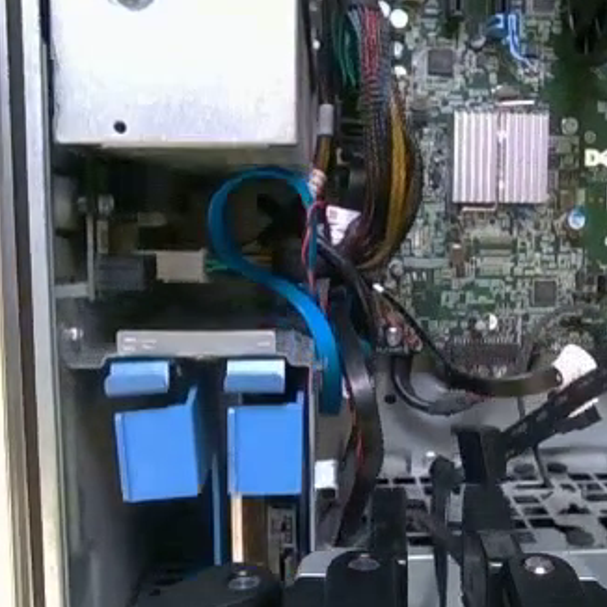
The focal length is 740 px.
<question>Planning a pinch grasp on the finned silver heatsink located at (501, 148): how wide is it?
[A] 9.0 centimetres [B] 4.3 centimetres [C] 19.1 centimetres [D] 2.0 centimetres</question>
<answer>[B]</answer>
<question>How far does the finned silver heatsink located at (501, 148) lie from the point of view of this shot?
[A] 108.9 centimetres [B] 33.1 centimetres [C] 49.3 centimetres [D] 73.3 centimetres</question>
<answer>[B]</answer>
